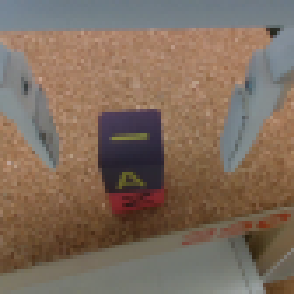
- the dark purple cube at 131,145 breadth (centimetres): 3.4
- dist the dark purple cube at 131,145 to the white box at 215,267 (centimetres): 18.9
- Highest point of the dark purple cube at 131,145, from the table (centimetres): 7.1
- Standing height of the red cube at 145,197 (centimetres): 2.9
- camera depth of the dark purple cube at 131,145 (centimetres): 19.8
